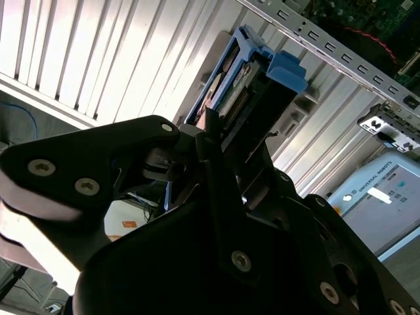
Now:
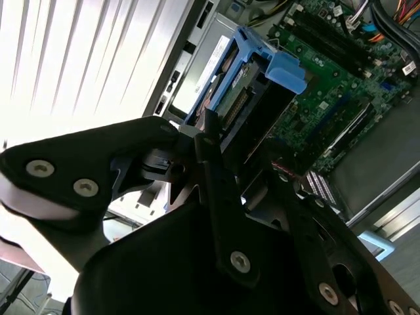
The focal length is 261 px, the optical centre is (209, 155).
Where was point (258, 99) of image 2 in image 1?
moved
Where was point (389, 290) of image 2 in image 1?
on the gripper
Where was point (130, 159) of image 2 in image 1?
on the gripper
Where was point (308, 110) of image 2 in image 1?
[386, 11]
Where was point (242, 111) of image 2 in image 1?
moved
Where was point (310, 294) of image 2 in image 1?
on the gripper
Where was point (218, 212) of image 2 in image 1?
on the gripper
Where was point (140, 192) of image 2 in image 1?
hidden
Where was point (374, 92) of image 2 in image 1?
out of view
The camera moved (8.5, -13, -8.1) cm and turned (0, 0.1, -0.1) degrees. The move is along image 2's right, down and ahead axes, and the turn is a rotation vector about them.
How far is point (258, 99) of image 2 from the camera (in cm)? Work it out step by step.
Match in image 1: it moved, so can't triangulate
Depth by eye: about 12.6 cm
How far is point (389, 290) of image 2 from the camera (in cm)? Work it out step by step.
Match in image 1: it moves with the camera, so can't triangulate
Depth by eye: about 8.3 cm
